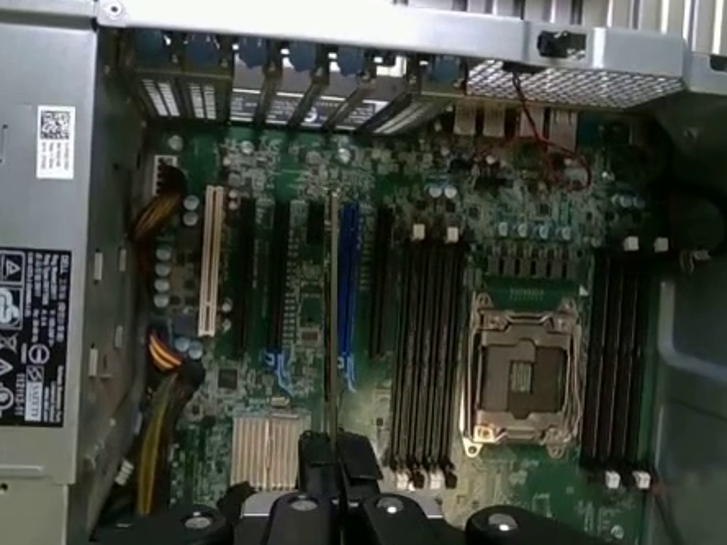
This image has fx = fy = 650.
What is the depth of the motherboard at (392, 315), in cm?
40.9
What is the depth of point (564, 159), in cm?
40.3
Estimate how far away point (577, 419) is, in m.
0.407
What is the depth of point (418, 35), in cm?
23.7
